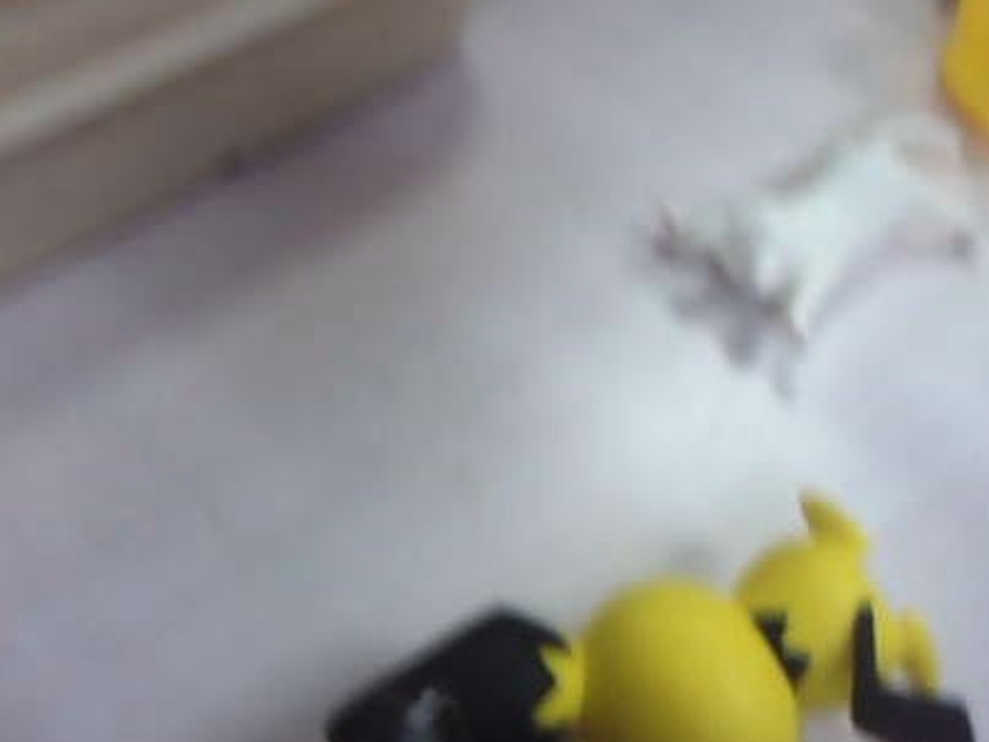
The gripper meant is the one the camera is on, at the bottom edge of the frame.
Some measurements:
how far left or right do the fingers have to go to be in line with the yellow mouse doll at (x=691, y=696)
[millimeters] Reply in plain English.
To line the gripper up with the yellow mouse doll at (x=691, y=696), it needs to move 27 millimetres right.
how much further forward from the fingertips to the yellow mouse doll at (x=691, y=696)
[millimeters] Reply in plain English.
Depth-wise, along the approach, the yellow mouse doll at (x=691, y=696) lies in front of the fingers by 27 millimetres.
